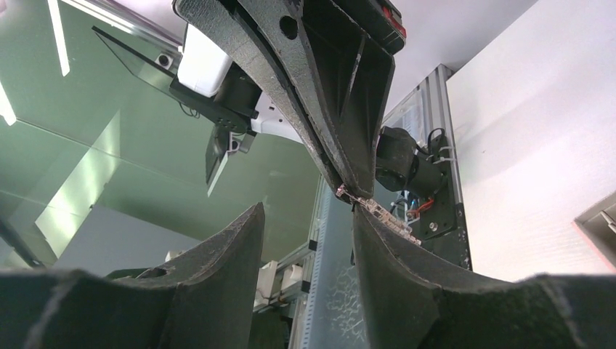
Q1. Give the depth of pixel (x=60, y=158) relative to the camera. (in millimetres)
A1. 1579 mm.

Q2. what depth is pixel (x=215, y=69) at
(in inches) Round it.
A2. 15 in.

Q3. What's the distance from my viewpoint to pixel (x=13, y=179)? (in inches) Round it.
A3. 70 in.

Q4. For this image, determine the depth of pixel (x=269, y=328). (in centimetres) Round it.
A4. 98 cm.

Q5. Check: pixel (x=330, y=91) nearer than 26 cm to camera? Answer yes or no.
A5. Yes.

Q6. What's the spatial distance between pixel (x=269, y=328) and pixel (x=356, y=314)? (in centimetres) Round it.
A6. 48 cm.

